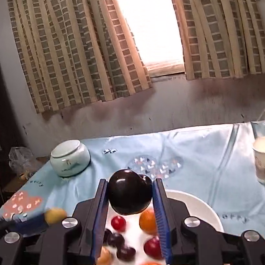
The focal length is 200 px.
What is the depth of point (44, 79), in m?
1.18
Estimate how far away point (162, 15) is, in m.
0.93
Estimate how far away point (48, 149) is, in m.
1.60
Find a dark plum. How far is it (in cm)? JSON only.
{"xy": [130, 192], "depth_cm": 11.4}
